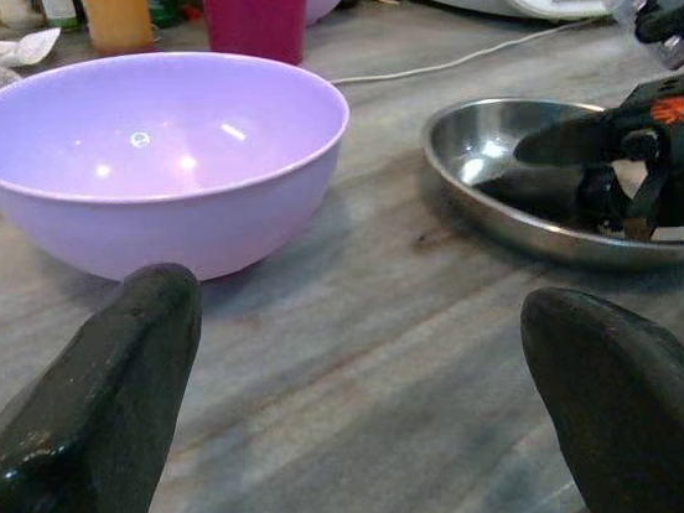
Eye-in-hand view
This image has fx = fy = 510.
Query: Give me the range from the camera to point <466, 249>.
Result: About 230 mm
Query: Give me the range from the camera to point <543, 139>.
Result: About 247 mm
Query: Give me the range from the camera to point <472, 426>.
Result: About 156 mm
Query: Give me the range from the camera to point <196, 130>.
Result: About 251 mm
